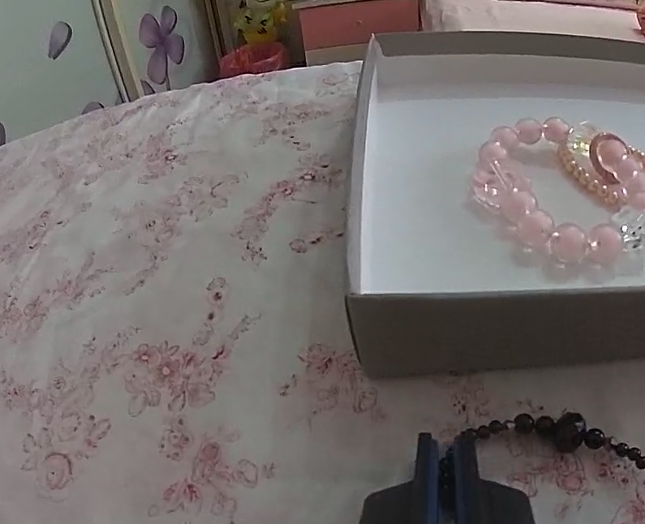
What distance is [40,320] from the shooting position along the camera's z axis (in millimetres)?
195

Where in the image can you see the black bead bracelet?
(569, 432)

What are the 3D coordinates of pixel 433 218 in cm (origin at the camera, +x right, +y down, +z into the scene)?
(4.2, -1.7, 18.9)

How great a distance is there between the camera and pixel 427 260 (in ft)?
0.565

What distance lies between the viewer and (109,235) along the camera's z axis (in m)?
0.228

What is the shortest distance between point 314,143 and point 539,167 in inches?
4.37

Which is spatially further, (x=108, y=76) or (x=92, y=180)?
(x=108, y=76)

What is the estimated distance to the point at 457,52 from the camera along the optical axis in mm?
267

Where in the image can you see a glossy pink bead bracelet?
(552, 207)

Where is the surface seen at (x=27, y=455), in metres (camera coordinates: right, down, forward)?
(-0.110, 0.061, 0.146)

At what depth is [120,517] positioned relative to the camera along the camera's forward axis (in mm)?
124

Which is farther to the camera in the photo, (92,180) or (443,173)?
(92,180)

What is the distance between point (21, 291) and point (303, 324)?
0.505 feet

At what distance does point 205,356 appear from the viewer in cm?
16.2

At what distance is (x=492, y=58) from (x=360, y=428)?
0.752 ft

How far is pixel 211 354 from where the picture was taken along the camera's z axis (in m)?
0.162

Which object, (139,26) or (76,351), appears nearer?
(76,351)

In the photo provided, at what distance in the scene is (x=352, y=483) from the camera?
0.120 metres

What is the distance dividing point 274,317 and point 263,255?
3.3 cm
